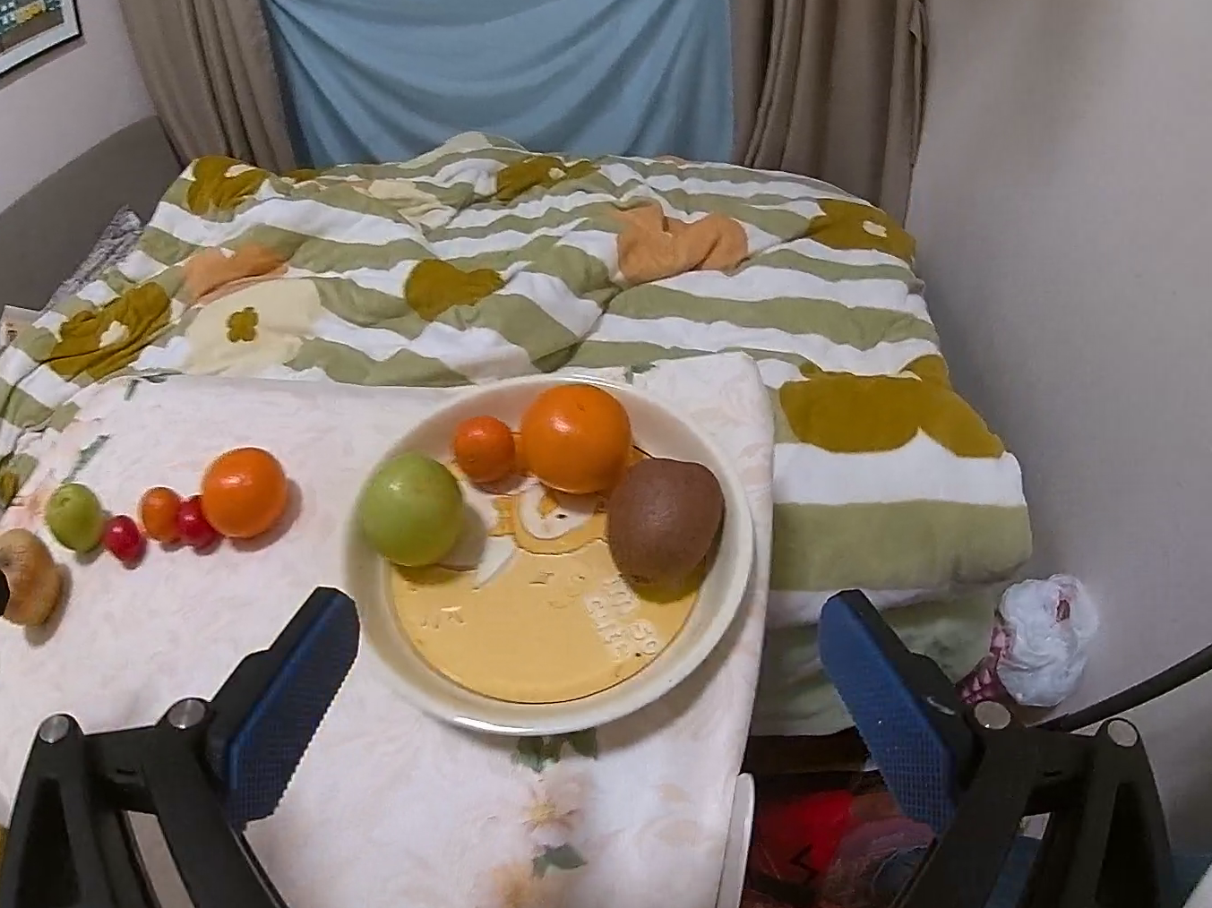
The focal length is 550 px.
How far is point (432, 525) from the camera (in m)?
0.246
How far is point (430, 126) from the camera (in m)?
1.370
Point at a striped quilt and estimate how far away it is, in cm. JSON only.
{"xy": [795, 279], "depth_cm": 74.6}
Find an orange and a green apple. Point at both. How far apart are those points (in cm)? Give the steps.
Orange: at (575, 437), depth ≈ 26.9 cm
Green apple: at (411, 506), depth ≈ 24.3 cm
Offset in the image plane ≈ 8.1 cm
Depth offset = 26.9 - 24.3 = 2.6 cm
Distance = sqrt(offset in the image plane^2 + depth offset^2) = sqrt(8.1^2 + 2.6^2) = 8.5 cm
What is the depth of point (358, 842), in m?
0.179
